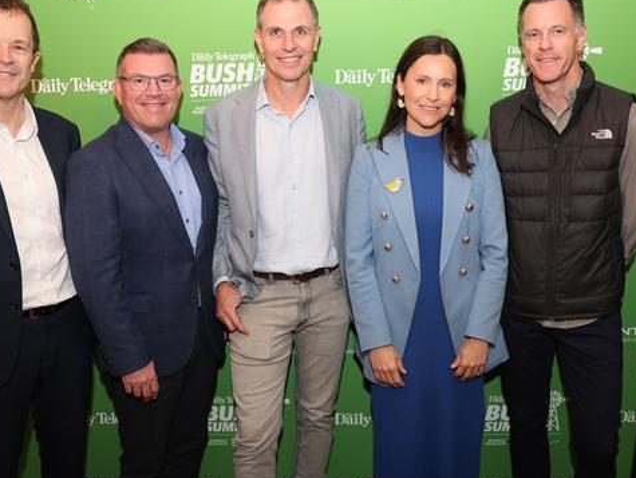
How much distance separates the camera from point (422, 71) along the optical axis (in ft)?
7.67

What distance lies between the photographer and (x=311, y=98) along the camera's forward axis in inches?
104

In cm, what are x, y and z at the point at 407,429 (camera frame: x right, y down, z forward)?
(35, 74, 250)

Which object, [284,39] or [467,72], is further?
[467,72]

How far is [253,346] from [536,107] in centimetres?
143

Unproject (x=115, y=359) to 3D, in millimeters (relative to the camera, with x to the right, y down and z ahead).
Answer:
(-737, 440, 2381)

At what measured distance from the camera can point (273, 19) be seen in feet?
8.21

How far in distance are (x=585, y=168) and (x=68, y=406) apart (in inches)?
86.1

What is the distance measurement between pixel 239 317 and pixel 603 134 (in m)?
1.55

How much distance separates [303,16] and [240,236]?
87cm

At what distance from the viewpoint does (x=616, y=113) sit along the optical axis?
2.40 meters

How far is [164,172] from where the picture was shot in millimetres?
2504

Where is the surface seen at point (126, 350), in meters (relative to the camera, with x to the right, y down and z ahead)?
(-0.69, 0.40, 2.37)

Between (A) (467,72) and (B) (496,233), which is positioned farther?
(A) (467,72)

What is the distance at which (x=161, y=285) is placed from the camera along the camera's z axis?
245 cm

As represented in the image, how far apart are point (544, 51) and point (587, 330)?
41.5 inches

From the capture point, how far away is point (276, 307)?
259 cm

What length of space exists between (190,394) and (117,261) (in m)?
0.69

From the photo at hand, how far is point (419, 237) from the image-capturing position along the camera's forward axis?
2391 millimetres

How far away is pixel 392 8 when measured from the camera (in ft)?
9.62

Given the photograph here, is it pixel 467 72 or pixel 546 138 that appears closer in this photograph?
pixel 546 138
